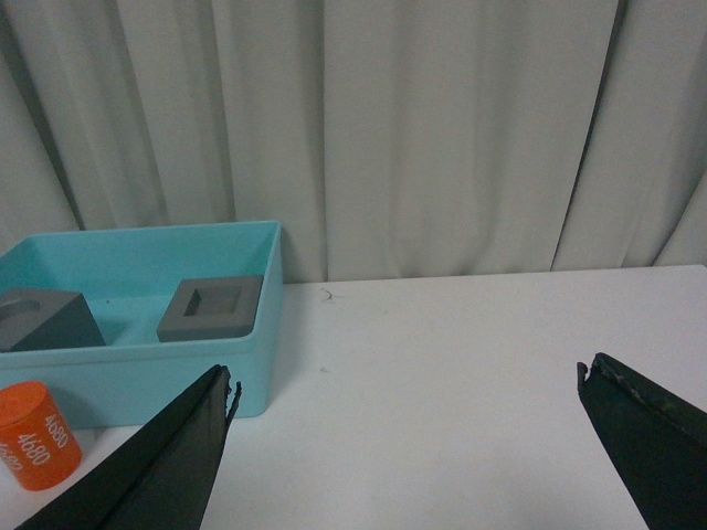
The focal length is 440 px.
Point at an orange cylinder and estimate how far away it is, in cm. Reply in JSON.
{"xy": [40, 452], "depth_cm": 34.0}
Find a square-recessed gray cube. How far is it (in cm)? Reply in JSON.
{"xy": [210, 308], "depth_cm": 44.7}
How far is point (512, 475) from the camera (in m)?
0.360
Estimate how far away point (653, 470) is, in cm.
8.0
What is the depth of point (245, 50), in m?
0.445
